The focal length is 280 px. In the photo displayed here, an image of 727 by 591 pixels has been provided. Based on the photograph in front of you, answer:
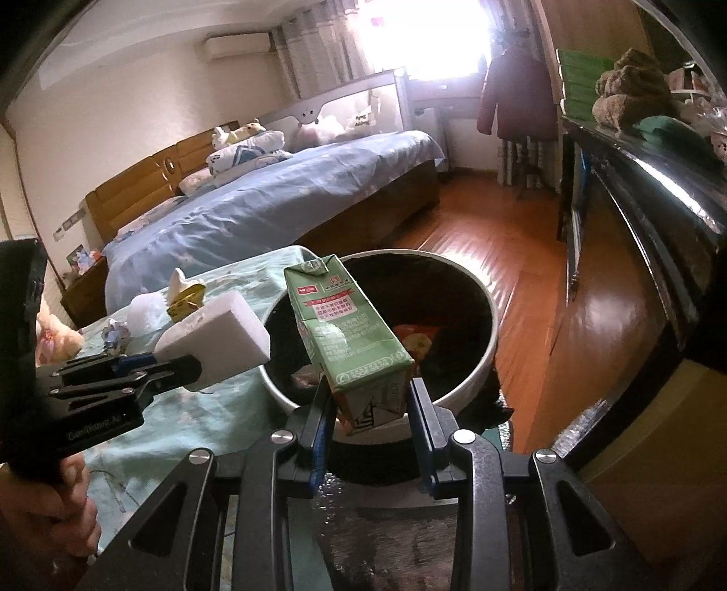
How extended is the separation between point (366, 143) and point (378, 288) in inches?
47.49

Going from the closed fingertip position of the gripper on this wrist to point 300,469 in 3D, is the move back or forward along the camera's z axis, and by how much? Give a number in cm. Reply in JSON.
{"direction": "back", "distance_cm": 6.1}

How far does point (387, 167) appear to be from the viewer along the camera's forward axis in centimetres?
119.1

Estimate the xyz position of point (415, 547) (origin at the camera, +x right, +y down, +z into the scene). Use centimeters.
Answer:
(6.6, 33.3, 28.9)

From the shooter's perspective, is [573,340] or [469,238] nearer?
[573,340]

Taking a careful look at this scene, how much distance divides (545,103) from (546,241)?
971mm

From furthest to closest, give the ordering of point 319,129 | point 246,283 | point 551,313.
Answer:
point 319,129
point 551,313
point 246,283

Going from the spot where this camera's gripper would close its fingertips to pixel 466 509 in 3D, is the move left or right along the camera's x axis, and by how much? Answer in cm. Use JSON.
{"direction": "right", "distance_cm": 2.2}

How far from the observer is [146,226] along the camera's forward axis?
142.5 centimetres

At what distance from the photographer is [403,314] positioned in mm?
326

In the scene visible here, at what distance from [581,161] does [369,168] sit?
85.1 centimetres

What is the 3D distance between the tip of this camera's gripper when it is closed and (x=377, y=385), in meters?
0.029

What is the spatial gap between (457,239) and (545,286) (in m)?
0.546

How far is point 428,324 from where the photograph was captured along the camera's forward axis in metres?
0.315

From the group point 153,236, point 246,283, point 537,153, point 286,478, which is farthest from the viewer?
point 537,153

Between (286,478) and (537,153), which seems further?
(537,153)

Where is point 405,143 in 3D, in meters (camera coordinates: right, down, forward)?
(0.197, -0.903, 1.302)

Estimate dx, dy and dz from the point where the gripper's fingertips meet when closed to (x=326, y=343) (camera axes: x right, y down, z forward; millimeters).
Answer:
(-19, -24, -15)

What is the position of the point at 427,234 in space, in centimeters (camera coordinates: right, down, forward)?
(31.7, -41.9, 145.7)

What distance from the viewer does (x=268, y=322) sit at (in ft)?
0.806

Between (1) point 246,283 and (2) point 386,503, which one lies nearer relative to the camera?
(2) point 386,503

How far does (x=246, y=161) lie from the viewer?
62.23 inches

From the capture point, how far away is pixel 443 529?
0.296 meters

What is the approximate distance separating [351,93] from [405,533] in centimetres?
227.3

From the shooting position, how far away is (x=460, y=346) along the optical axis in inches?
10.61

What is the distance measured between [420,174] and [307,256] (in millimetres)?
1306

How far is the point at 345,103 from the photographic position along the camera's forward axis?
171.6 centimetres
